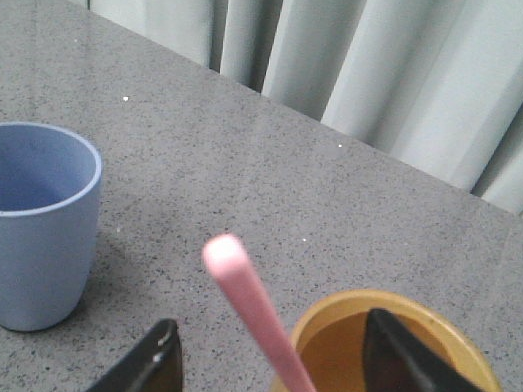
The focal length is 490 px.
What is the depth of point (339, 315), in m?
0.198
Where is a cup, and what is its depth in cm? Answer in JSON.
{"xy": [26, 178], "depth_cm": 28.9}
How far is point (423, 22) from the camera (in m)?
0.503
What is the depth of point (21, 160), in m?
0.281
